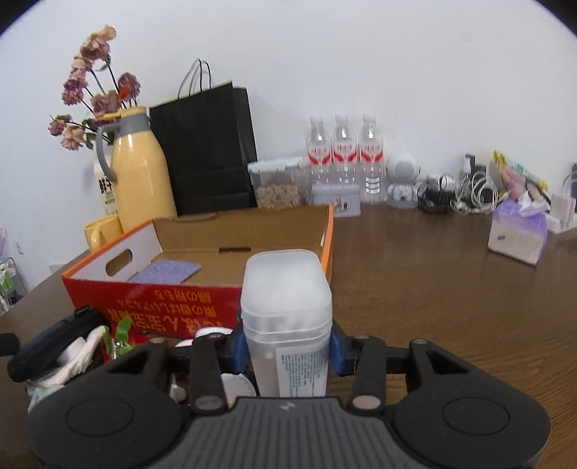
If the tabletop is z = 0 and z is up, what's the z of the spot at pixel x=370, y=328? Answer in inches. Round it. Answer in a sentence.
It's 0 inches up.
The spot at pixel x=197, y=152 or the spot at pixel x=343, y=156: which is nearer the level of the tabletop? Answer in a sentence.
It's the spot at pixel x=343, y=156.
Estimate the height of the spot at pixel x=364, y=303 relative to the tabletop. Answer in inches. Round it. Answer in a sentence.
Its height is 0 inches.
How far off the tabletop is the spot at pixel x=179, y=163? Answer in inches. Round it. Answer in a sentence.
It's 6 inches up.
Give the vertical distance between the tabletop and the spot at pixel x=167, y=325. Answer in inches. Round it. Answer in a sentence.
It's 1 inch up.
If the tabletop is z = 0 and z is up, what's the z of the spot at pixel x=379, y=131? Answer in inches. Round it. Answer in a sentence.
Its height is 7 inches.
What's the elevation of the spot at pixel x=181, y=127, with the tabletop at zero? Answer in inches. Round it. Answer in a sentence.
It's 10 inches up.
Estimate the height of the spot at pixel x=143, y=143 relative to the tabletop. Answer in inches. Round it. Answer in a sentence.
Its height is 9 inches.
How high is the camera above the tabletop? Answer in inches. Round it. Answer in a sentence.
The camera is at 7 inches.
